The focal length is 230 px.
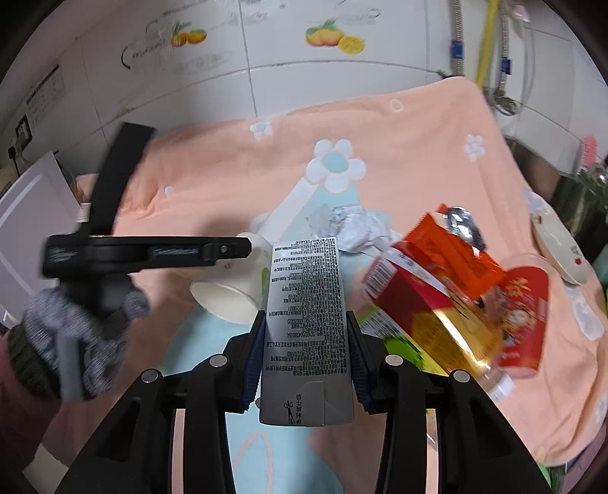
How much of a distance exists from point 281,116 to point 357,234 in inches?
10.02

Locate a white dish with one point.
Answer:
(558, 243)

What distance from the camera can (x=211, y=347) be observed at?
22.0cm

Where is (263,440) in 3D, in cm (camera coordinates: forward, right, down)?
(15.7, -3.5, 15.9)

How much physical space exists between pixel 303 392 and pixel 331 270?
68 mm

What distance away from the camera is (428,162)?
1.064 feet

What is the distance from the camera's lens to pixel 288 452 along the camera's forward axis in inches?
5.85

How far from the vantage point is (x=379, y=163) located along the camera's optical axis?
35.5 centimetres

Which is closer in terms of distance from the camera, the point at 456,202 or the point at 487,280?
the point at 487,280

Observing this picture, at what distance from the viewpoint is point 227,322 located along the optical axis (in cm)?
24.1

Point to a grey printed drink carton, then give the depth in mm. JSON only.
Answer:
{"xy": [307, 303], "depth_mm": 121}

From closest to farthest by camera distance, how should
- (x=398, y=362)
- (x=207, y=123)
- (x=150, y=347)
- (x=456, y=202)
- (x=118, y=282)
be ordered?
(x=398, y=362)
(x=118, y=282)
(x=150, y=347)
(x=456, y=202)
(x=207, y=123)

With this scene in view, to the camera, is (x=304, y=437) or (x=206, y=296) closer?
(x=304, y=437)

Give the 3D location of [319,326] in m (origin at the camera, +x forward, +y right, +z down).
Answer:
(0.113, 0.008, 0.034)

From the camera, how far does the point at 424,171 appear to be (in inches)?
12.96

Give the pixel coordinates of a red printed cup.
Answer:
(528, 315)

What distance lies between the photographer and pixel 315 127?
0.345 metres

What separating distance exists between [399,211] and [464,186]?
0.125 m

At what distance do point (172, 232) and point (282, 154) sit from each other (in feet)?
0.756

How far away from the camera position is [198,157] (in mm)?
359
